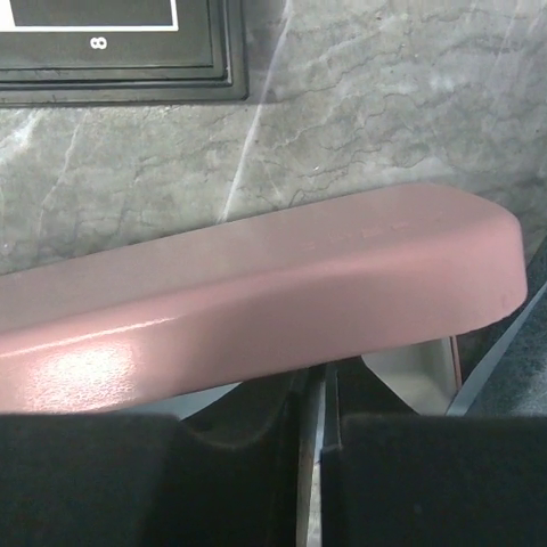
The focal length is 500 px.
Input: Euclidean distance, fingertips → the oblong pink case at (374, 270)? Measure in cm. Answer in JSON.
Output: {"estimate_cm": 7.9}
